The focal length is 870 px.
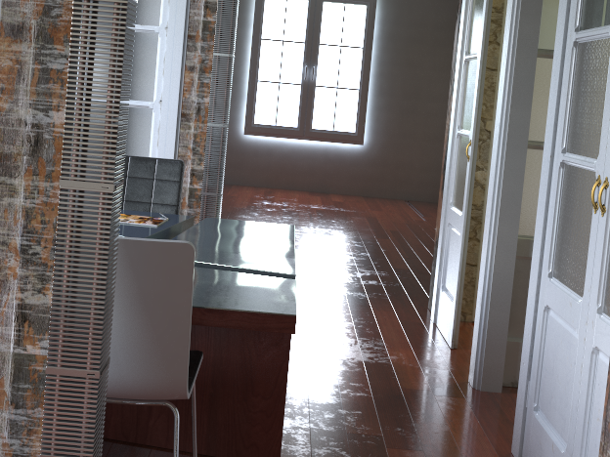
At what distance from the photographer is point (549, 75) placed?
13.3ft

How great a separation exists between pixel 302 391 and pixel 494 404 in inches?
33.9

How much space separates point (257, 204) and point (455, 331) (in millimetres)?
5260

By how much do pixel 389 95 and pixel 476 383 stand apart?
7.63 m

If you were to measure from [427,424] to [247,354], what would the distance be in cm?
100

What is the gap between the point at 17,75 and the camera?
5.77ft

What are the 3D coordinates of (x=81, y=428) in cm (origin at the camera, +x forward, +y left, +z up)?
(186, 47, -42)

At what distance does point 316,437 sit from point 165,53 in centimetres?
242

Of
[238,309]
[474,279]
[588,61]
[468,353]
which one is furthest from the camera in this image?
[474,279]

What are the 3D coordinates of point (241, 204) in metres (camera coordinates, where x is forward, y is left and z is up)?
(9.68, 0.71, 0.27)

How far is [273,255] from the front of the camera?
3.47 m

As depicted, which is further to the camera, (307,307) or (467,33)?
(307,307)

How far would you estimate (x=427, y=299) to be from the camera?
5.93 meters

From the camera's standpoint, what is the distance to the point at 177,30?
4.79m

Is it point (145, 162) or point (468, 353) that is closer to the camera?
point (145, 162)

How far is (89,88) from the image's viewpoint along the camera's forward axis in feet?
5.71

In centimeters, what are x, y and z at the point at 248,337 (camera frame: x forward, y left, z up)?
(307, 20, -38)

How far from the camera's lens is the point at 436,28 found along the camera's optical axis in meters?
11.2

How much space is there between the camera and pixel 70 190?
178 cm

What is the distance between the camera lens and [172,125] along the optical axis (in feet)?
16.0

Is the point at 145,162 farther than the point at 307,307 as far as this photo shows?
No

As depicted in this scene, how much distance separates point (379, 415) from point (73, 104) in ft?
7.72

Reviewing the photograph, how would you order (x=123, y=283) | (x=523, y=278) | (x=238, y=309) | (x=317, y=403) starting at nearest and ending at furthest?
(x=123, y=283), (x=238, y=309), (x=317, y=403), (x=523, y=278)
